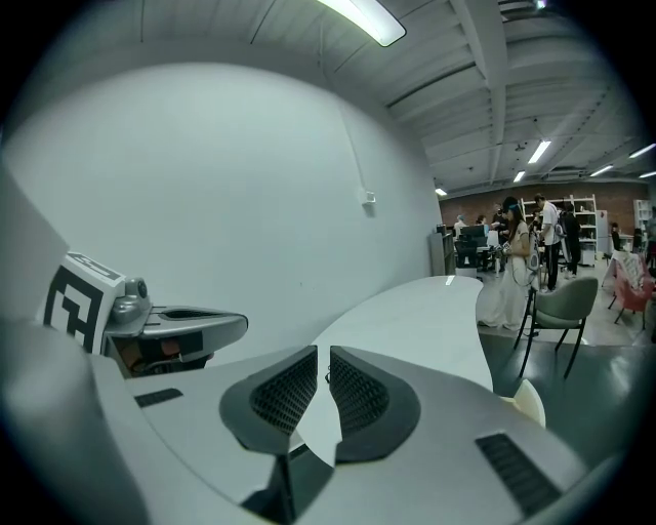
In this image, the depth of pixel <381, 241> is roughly 96 centimeters.
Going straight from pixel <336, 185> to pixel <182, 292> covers 79 centimeters.
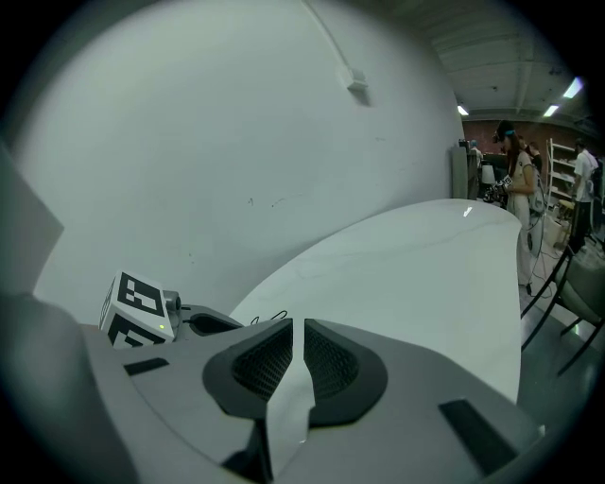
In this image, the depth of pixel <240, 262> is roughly 45 centimeters.
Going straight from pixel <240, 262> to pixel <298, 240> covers 21 centimeters.
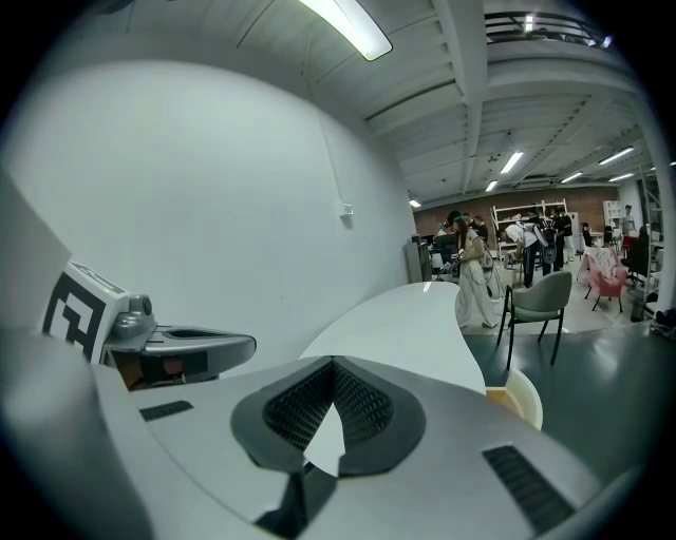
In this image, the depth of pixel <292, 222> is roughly 65 centimeters.
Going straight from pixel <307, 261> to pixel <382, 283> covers 75 centimeters.
